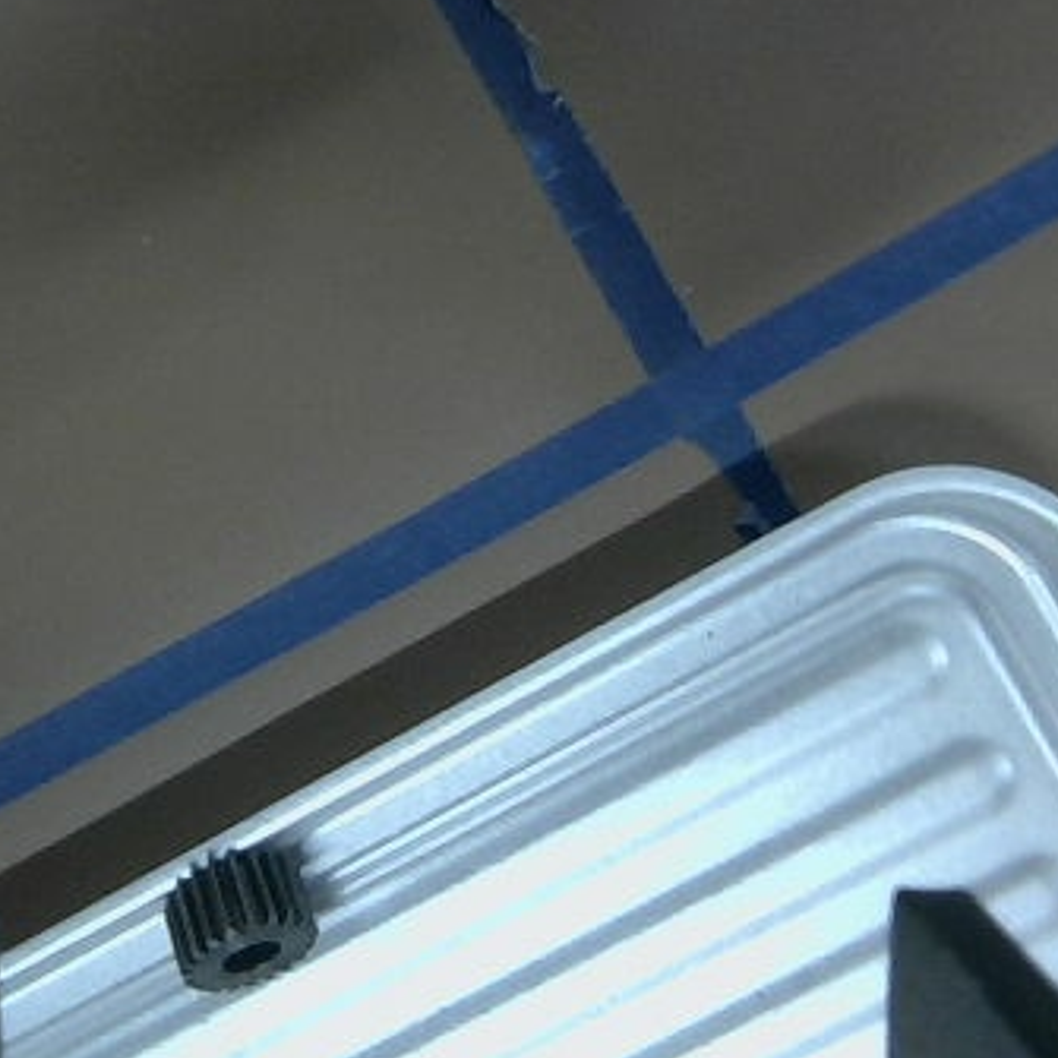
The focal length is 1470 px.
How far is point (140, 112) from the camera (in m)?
0.24
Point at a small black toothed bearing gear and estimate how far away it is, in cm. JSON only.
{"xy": [238, 911], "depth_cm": 21.8}
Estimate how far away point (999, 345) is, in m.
0.23
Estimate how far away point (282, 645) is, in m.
0.24
